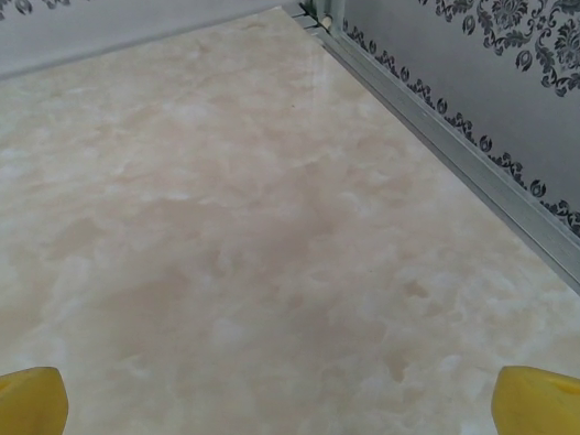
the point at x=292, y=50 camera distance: 16 in
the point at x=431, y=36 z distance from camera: 15 in
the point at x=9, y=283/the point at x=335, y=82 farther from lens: the point at x=335, y=82
